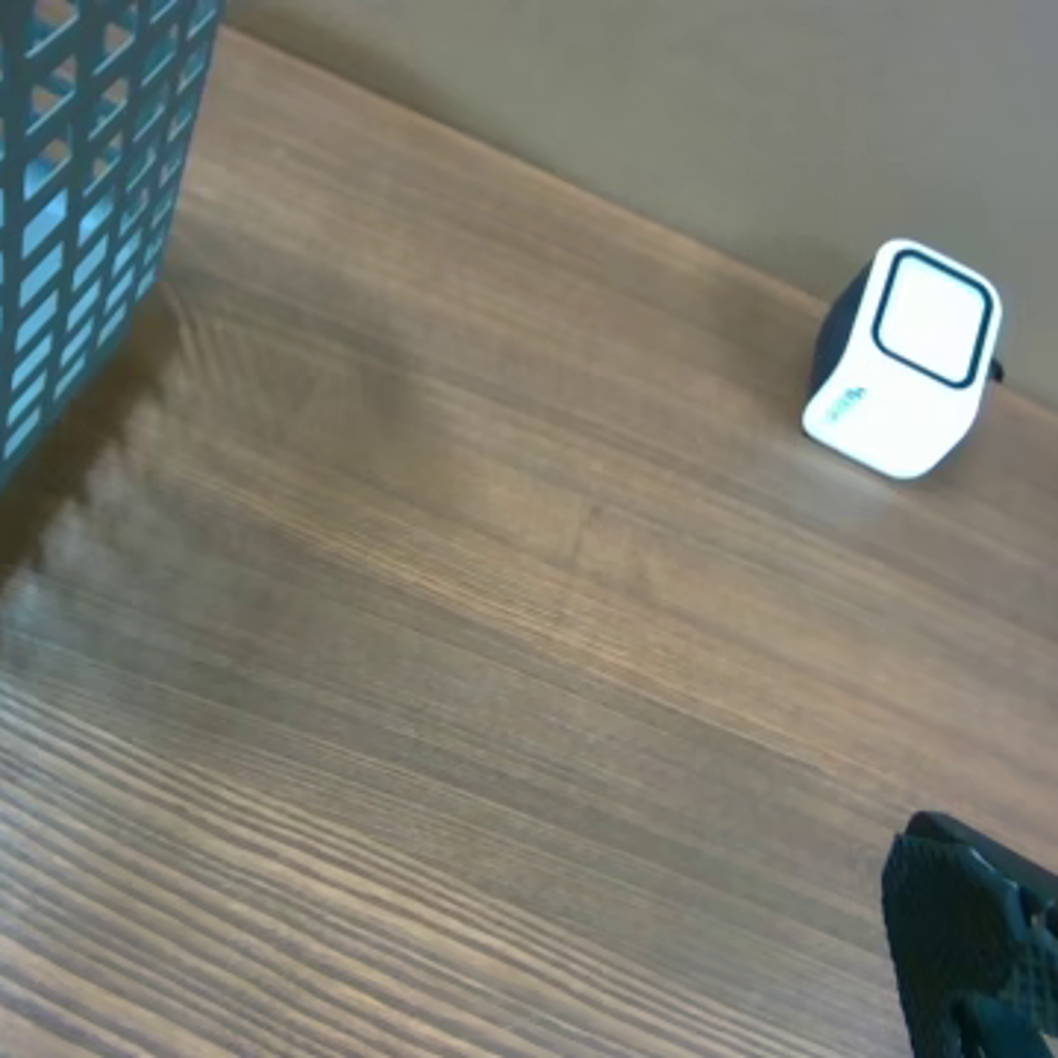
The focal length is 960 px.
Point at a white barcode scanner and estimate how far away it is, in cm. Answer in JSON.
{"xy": [915, 321], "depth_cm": 58.0}
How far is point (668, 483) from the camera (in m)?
0.549
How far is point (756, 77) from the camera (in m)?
0.603
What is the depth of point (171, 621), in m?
0.416
